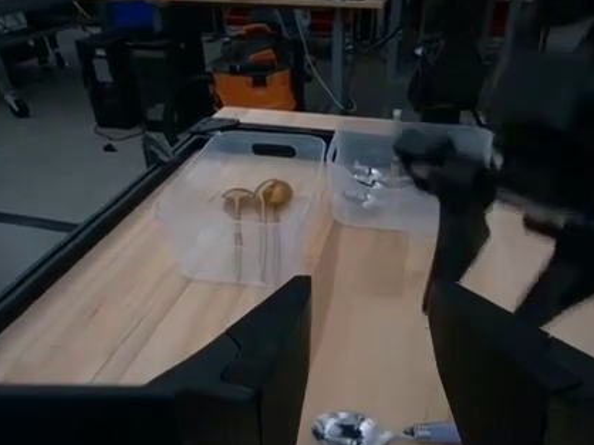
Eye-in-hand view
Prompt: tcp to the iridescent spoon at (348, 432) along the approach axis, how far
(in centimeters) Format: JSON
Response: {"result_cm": 14.4}

